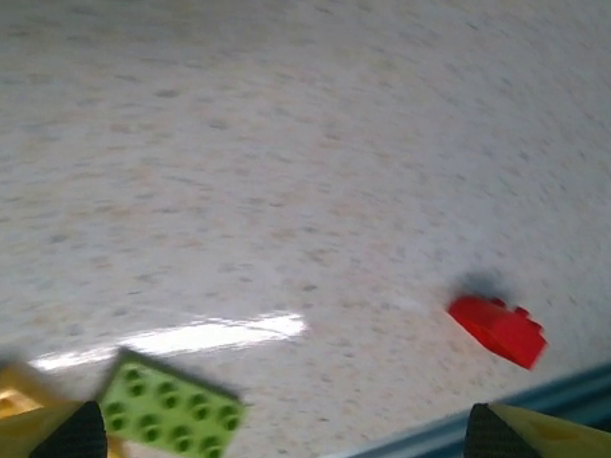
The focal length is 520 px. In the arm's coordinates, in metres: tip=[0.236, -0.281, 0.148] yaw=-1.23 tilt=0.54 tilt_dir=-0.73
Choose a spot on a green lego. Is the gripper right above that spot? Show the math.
Green lego: pixel (157, 407)
Going straight down, the gripper lands at: (132, 256)
Offset right in the picture ≈ 0.004 m
Offset up in the picture ≈ -0.065 m
Picture right, in the arm's axes = (cos(yaw), sin(yaw)) = (cos(-1.23), sin(-1.23)) = (0.334, -0.942)
Picture up, in the arm's axes = (-sin(yaw), cos(yaw)) = (0.942, 0.334)
Move = offset right · picture right + offset up · picture up = 0.004 · (0.334, -0.942) + (-0.065) · (0.942, 0.334) = (-0.060, -0.025) m
Target = tip + move = (0.236, -0.281) + (-0.060, -0.025) = (0.176, -0.306) m
Length of the move = √((-0.060)² + (-0.025)²) = 0.065 m
Lined up (within 0.02 m)? 0.065 ≥ 0.02, so no
